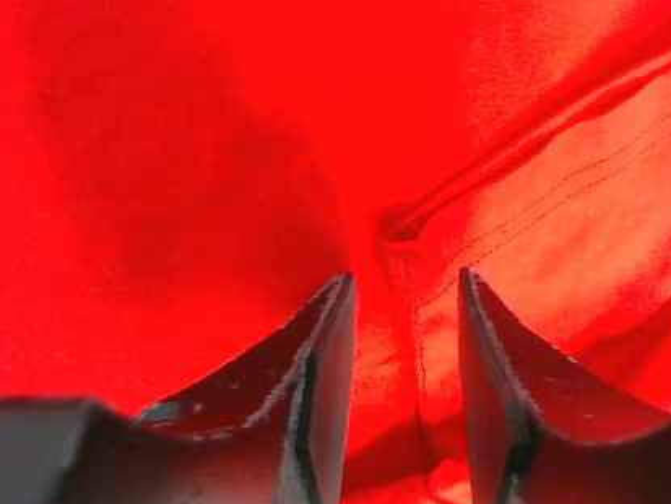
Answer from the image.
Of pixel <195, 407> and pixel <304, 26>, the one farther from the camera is pixel <304, 26>.
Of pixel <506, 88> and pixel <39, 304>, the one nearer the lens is pixel <39, 304>.
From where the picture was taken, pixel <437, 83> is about 5.5 inches away.
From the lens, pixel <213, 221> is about 5.2 inches away.
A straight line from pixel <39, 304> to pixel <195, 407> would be 2.5 inches long.
